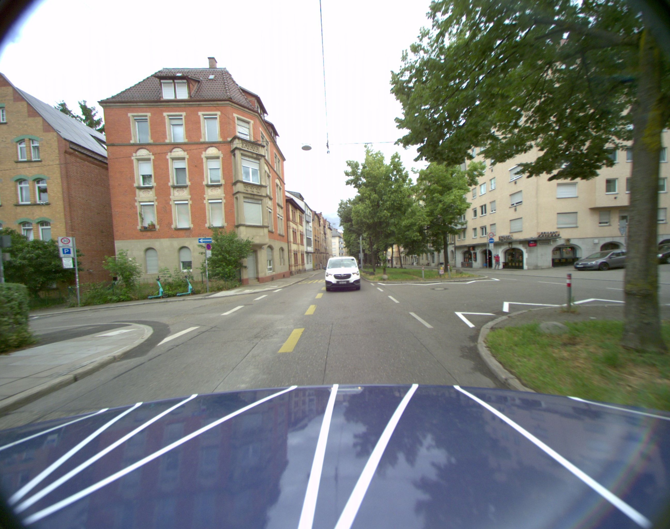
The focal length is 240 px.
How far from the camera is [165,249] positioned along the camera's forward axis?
17.7m

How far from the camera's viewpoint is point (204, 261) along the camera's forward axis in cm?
1717

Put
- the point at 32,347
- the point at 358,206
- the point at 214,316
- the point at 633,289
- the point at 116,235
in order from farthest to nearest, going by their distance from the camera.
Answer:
1. the point at 116,235
2. the point at 358,206
3. the point at 214,316
4. the point at 32,347
5. the point at 633,289

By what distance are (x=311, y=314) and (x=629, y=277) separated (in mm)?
6522

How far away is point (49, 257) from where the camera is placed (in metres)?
15.0

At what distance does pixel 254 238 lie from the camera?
17905mm

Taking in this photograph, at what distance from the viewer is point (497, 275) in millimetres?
13381

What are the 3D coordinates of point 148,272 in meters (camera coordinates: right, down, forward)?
(-14.34, 0.39, 17.96)

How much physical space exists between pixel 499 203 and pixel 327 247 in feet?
175

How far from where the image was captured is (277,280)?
22504 millimetres

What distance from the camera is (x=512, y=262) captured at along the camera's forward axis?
26.4 meters

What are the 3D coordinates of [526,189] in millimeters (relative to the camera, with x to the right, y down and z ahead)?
(18930, -7710, 23442)

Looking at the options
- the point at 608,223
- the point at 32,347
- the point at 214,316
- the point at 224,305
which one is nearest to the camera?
the point at 32,347

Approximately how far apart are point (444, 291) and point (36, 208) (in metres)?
28.0

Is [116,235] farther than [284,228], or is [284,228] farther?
[284,228]

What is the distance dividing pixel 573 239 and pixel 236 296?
2941cm

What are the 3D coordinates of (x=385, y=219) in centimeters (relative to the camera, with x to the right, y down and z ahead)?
(372, -355, 1774)

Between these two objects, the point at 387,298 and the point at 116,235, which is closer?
the point at 387,298

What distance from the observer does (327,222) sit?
76698 mm

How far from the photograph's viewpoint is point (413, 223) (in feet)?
54.6

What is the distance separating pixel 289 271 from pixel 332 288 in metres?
17.4

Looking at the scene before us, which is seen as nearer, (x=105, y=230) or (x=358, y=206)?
(x=358, y=206)

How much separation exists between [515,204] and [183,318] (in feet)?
101
